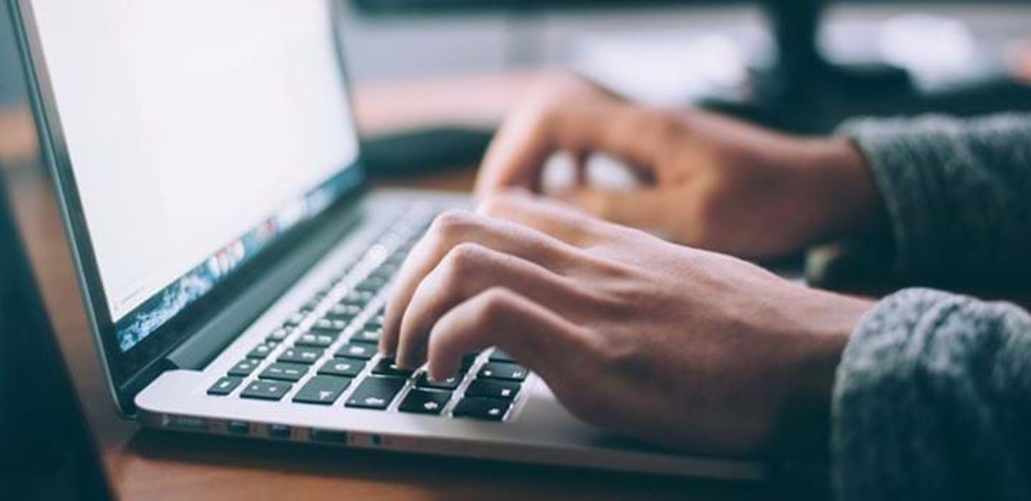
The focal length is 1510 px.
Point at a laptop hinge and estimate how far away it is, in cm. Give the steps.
Pixel: (259, 295)
Endpoints: (172, 367), (362, 205)
Span in the image = √((362 - 172)² + (367 - 205)²) = 250 px
Physical span ≈ 11.0 cm
Depth = focal length × physical span / span in the image = 1510 × 11.0 / 250 = 66.4 cm
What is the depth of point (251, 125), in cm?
71.1
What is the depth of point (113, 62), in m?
0.597
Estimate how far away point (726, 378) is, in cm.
53.9
